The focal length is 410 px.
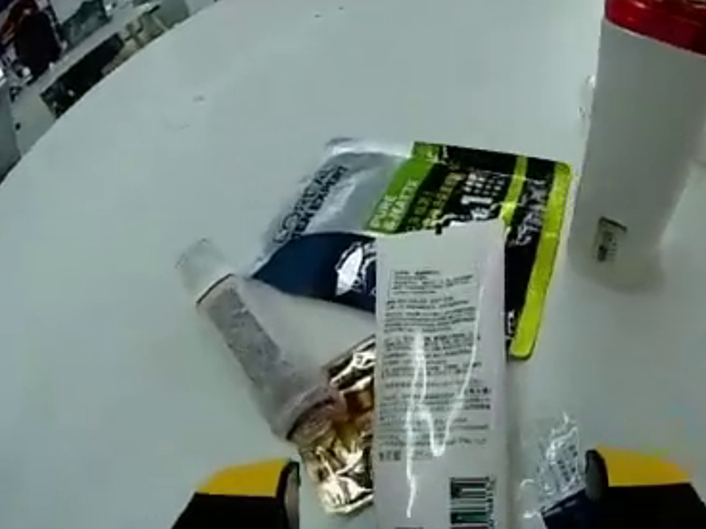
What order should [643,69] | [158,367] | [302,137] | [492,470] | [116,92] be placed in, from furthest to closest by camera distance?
[116,92]
[302,137]
[158,367]
[492,470]
[643,69]

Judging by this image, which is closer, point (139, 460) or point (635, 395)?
point (635, 395)

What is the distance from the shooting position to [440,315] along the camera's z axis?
0.497ft

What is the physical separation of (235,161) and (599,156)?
257mm

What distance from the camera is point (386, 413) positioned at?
133 mm

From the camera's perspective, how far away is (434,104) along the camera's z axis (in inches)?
10.77

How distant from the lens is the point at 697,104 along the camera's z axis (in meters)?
0.077

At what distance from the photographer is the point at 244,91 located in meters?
0.381

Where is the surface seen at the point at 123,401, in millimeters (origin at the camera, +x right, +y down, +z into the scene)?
(-139, 77, 201)

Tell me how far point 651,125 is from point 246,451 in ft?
0.657

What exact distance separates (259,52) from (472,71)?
0.932 ft

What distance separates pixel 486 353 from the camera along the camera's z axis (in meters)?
0.135

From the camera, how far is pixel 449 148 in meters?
0.234

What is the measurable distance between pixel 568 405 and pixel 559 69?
0.264 m

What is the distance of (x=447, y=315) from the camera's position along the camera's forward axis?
0.493ft

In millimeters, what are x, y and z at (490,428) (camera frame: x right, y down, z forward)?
(43, 54, 119)

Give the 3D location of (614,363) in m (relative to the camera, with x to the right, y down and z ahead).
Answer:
(0.106, 0.041, 0.138)

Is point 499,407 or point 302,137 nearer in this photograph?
point 499,407

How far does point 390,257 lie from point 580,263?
88 millimetres

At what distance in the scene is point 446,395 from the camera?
12.9 cm

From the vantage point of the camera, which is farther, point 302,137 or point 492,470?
point 302,137

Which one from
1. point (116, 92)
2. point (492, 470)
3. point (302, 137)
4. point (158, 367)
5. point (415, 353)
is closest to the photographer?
point (492, 470)

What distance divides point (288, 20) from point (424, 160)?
41.9 centimetres
